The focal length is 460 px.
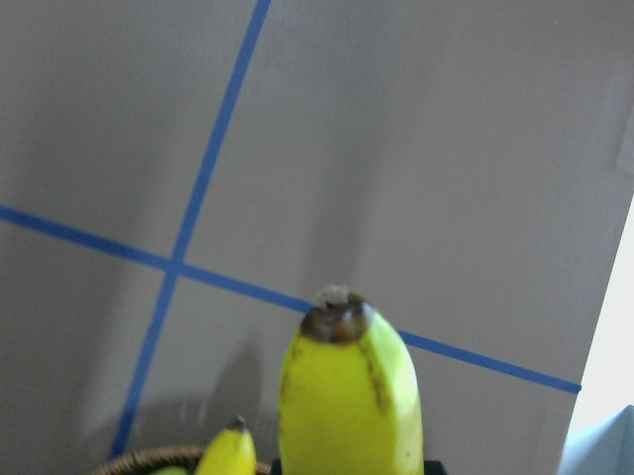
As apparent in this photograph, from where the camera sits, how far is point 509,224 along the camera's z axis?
0.42 meters

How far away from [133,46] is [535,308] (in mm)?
417

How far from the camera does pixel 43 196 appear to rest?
33.9 centimetres

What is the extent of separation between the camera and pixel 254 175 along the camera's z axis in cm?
37.2

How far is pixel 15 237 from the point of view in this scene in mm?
336

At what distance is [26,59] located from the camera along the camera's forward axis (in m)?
0.33

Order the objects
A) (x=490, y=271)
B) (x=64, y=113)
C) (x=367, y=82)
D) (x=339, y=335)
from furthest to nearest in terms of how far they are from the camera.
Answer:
(x=490, y=271)
(x=367, y=82)
(x=64, y=113)
(x=339, y=335)

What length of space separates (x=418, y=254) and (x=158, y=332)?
0.749ft

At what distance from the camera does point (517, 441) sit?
17.08 inches

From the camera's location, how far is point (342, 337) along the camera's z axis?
4.06 inches

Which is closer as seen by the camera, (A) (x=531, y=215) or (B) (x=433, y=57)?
(B) (x=433, y=57)

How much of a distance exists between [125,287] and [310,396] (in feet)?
0.94

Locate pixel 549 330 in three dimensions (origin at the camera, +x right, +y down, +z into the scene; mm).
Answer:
(223, 91, 438)

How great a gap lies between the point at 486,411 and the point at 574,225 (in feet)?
0.64

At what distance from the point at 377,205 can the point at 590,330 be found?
253 millimetres

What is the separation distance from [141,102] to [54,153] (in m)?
0.07

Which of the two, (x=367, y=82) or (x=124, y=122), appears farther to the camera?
(x=367, y=82)

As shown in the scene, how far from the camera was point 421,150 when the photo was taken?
0.40 meters

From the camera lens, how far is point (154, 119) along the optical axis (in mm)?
354

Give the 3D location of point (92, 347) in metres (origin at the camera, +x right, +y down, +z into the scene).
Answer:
(-0.172, 0.086, 0.349)

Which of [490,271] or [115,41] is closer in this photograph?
[115,41]

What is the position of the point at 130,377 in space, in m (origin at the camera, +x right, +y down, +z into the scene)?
(-0.146, 0.110, 0.356)

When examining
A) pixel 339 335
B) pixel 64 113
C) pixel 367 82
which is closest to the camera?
pixel 339 335
